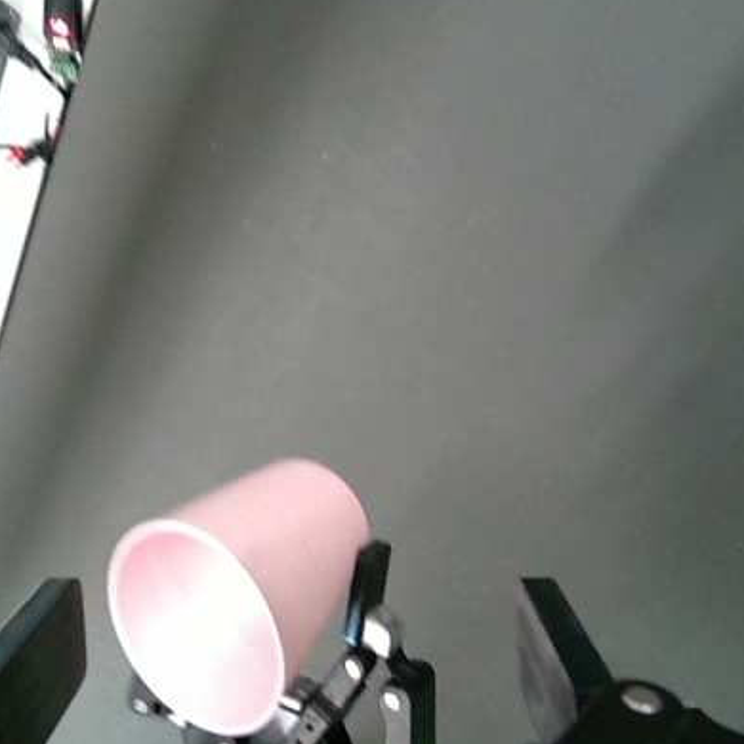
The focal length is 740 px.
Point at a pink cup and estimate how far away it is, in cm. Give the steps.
Pixel: (229, 647)
Opposite edges: (155, 692), (302, 460)
Size in the image = sqrt((302 - 155)^2 + (692 - 460)^2) = 275 px
True size ≈ 10.1 cm
Distance = focal length * true size / size in the image = 740 * 10.1 / 275 = 27.2 cm
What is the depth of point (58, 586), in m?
0.144
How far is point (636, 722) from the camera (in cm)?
9.9
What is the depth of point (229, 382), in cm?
74.5
